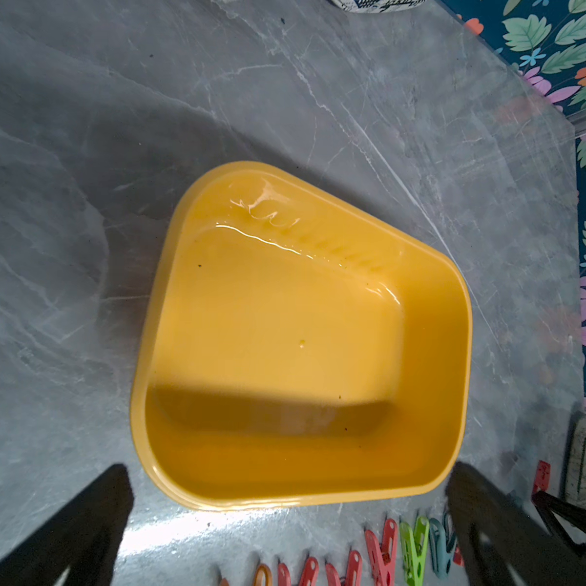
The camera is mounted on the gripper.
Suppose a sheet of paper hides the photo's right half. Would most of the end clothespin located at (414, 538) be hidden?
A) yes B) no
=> A)
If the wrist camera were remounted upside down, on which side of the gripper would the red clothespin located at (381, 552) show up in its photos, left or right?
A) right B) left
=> B)
